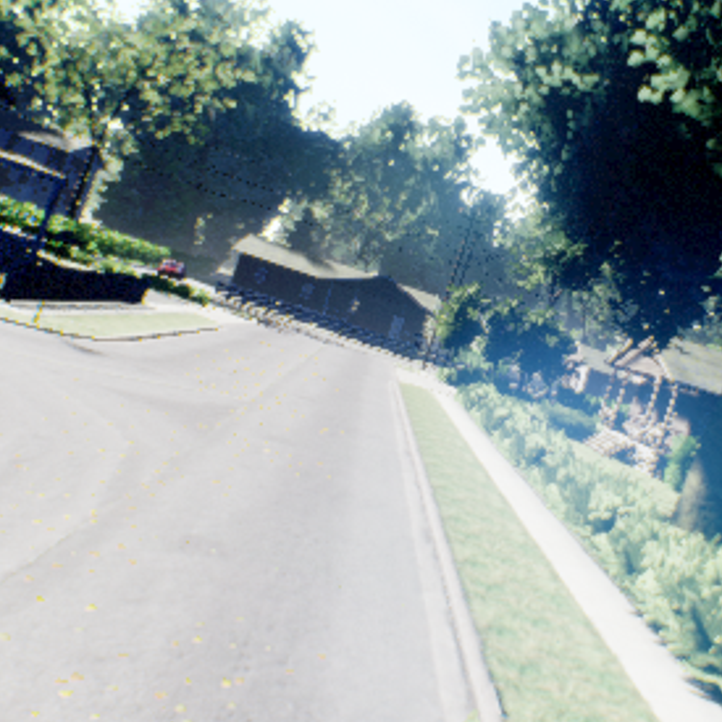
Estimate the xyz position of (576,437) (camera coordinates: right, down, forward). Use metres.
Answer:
(11.77, 4.06, 44.20)

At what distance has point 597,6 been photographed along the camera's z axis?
23165 millimetres

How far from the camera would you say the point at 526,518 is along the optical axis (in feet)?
57.7

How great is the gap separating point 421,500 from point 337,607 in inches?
285

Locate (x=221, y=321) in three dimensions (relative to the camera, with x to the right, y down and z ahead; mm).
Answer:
(-6964, -2229, 46530)

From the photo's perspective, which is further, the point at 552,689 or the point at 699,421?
the point at 699,421

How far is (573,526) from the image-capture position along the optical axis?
1786 centimetres

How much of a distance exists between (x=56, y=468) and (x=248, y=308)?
195ft

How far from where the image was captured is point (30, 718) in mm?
6158

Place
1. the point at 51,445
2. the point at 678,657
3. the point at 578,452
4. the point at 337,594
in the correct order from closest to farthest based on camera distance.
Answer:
1. the point at 337,594
2. the point at 678,657
3. the point at 51,445
4. the point at 578,452

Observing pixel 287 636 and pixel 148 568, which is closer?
pixel 287 636

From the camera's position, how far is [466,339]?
56446mm

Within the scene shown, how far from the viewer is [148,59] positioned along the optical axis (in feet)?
232

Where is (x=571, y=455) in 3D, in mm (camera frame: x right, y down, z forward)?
(6345, 2781, 24445)

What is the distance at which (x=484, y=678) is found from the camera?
8592mm

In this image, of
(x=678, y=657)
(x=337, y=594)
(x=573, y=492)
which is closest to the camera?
(x=337, y=594)

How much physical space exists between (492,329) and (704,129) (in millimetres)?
35259

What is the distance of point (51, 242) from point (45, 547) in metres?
53.0

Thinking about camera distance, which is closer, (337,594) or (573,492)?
(337,594)

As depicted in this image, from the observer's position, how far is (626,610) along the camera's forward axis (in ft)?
41.7

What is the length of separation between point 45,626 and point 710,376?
35.4 meters

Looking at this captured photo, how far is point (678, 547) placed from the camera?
46.4ft

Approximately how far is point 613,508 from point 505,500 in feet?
9.96
